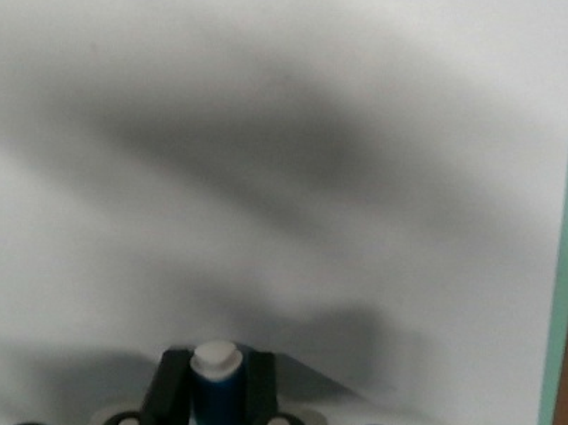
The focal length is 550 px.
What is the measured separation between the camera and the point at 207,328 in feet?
0.526

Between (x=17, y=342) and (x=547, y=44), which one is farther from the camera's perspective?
(x=17, y=342)

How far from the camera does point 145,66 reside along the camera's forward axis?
0.138 metres

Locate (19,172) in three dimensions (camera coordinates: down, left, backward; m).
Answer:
(-0.011, 0.073, -0.146)

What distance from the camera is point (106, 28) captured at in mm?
136

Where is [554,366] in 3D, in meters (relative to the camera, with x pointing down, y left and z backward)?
(0.046, -0.080, -0.168)

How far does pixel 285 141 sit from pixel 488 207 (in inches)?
2.31

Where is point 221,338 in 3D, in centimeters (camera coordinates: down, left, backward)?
(3.7, 1.8, -16.1)

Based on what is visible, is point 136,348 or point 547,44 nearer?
point 547,44

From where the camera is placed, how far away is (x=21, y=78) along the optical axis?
0.138m

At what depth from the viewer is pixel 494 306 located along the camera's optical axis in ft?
0.527

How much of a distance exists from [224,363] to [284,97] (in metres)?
0.074

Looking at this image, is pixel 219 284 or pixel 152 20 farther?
pixel 219 284

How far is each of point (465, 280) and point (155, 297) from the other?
0.291 ft

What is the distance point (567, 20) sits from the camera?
0.139m

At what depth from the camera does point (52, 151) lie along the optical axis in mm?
144

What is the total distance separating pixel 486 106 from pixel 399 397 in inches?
3.51

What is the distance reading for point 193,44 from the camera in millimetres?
137

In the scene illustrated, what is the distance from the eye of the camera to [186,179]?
14.7cm

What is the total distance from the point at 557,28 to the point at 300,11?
2.57 inches

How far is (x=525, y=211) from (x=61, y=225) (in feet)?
0.422
